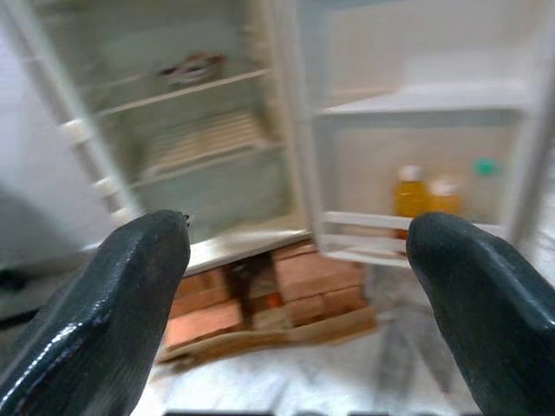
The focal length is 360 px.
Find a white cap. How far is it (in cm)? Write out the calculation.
Location: (411, 172)
Edge pixels: (398, 173), (421, 173)
Apparent span = 421 - 398 = 23 px
Real span ≈ 4.0 cm
Depth = focal length * real span / apparent span = 360 * 4.0 / 23 = 62.6 cm
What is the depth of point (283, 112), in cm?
77.9
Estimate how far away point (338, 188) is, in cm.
71.9
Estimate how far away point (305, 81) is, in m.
0.573
